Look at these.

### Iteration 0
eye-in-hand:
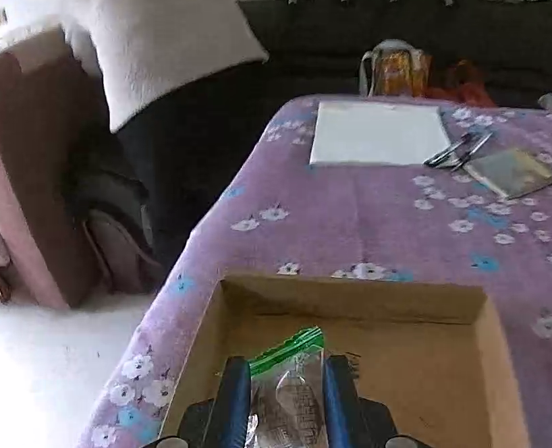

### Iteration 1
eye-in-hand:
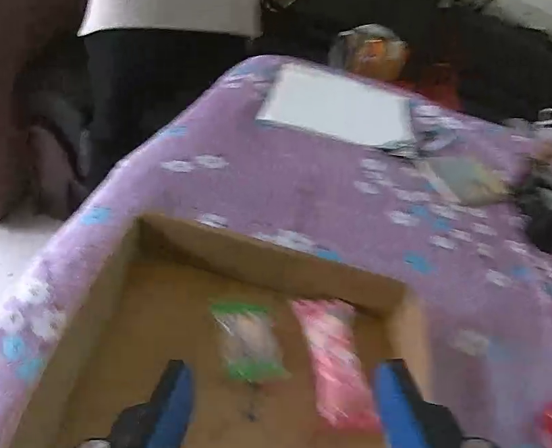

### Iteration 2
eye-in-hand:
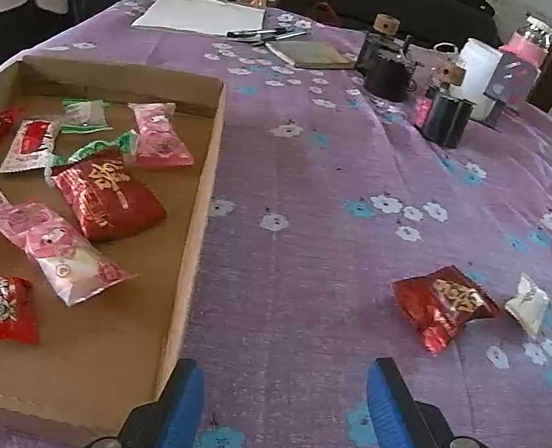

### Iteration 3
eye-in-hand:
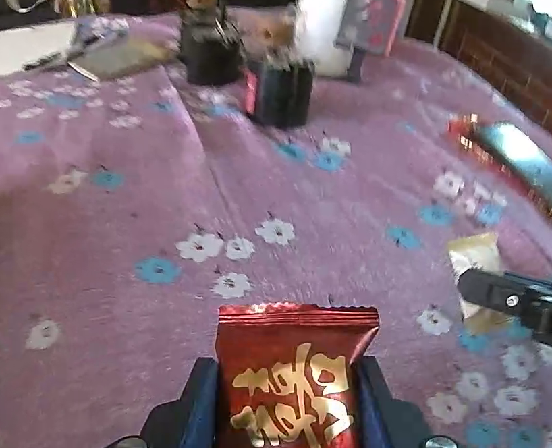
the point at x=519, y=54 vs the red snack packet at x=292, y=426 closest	red snack packet at x=292, y=426
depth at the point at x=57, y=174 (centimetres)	28
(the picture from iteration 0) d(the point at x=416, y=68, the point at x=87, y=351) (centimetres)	132
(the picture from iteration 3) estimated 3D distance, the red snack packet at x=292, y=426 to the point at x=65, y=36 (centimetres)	61
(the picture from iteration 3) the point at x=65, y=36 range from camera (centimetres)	51
